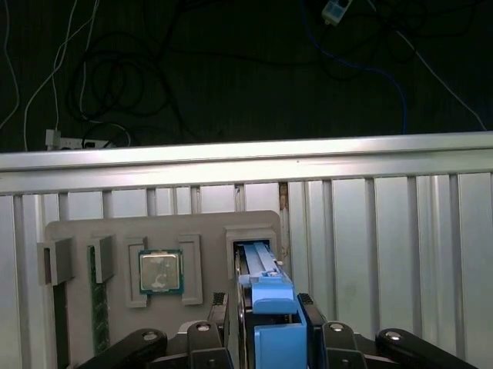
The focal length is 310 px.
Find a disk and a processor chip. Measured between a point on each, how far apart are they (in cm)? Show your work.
Disk: at (266, 280), depth ~ 13.5 cm
Processor chip: at (160, 270), depth ~ 25.2 cm
Gap across the image ~ 8.5 cm
Depth gap = 25.2 - 13.5 = 11.7 cm
Distance = sqrt(gap across the image**2 + depth gap**2) = sqrt(8.5**2 + 11.7**2) = 14.5 cm
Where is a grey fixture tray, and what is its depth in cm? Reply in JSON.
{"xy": [116, 231], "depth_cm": 26.3}
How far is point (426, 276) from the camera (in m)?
0.280
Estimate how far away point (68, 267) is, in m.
0.255
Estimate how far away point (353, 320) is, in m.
0.279
